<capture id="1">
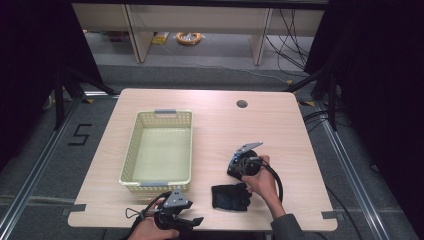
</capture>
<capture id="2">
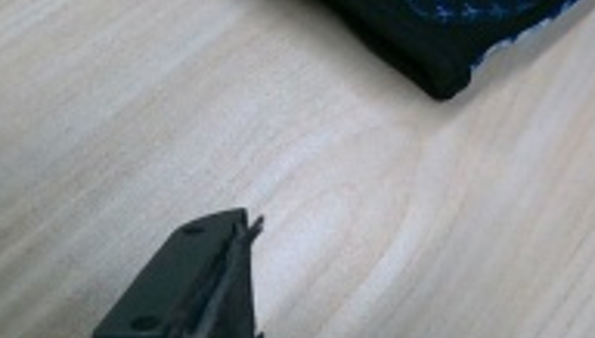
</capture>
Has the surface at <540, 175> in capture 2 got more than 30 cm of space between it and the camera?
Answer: No.
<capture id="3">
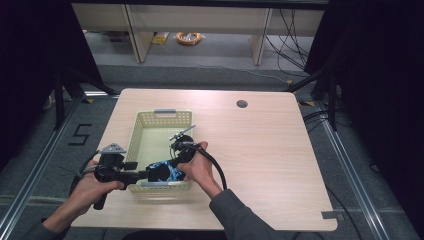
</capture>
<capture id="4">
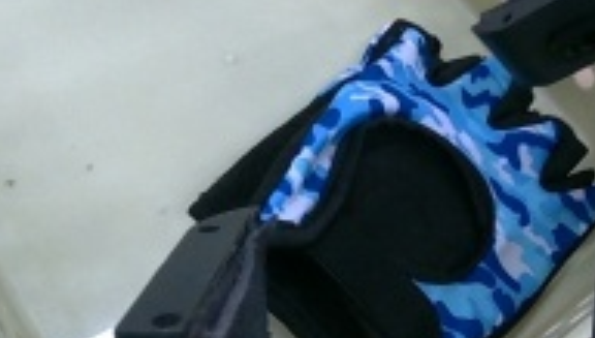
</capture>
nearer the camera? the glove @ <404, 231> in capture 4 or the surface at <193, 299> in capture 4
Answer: surface at <193, 299> in capture 4
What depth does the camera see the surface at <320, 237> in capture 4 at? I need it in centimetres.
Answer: 17.5
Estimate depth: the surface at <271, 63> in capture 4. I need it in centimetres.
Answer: 24.4
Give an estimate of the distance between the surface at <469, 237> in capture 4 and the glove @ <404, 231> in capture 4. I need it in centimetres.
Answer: 2.1
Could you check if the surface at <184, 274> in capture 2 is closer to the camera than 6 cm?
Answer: No.
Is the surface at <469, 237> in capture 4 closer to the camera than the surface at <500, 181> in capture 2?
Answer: No.
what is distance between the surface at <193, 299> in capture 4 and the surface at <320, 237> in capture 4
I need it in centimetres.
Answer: 10.2
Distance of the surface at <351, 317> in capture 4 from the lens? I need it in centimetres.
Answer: 17.1
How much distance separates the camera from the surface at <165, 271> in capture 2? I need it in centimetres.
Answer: 8.2
